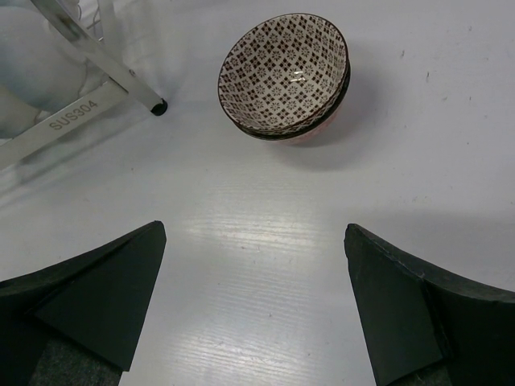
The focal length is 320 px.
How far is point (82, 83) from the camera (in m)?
0.382
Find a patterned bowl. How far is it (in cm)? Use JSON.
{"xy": [282, 80], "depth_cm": 32.3}
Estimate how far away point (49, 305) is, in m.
0.072
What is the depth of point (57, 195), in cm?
42.7
